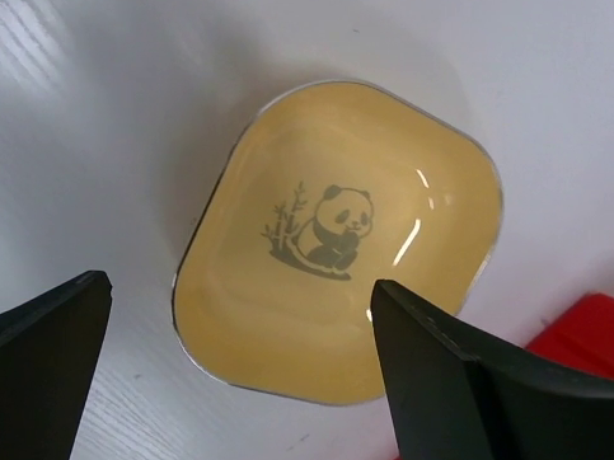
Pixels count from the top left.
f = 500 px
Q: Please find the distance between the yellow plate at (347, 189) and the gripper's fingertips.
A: 11.3 cm
